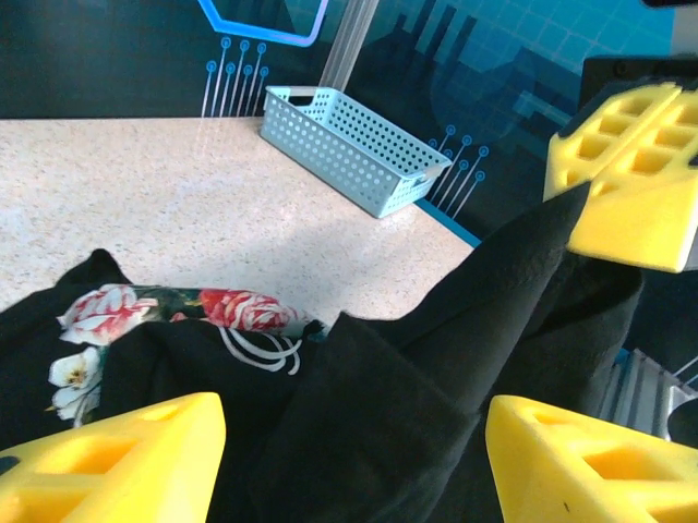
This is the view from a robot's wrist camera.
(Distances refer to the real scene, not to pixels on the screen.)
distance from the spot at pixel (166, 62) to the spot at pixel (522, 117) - 55.5 centimeters.
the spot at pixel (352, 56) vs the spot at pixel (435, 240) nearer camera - The spot at pixel (435, 240).
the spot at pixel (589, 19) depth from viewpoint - 59.9 centimeters.
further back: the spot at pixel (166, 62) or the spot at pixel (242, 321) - The spot at pixel (166, 62).
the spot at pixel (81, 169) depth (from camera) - 48.8 centimeters.
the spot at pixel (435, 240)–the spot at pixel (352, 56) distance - 42.0 centimeters.
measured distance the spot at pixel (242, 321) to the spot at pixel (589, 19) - 64.6 centimeters.
